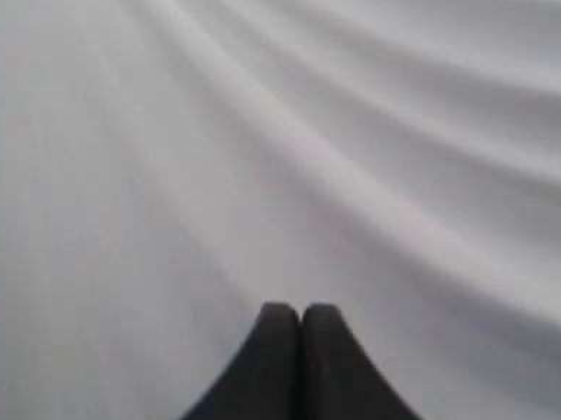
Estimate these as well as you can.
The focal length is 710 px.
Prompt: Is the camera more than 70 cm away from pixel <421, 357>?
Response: Yes.

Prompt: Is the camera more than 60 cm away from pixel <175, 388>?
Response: Yes.

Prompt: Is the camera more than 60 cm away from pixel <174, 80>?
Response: Yes.

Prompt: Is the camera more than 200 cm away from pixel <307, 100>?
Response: No.

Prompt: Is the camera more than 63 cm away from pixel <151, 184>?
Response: Yes.

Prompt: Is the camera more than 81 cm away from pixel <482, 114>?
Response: Yes.

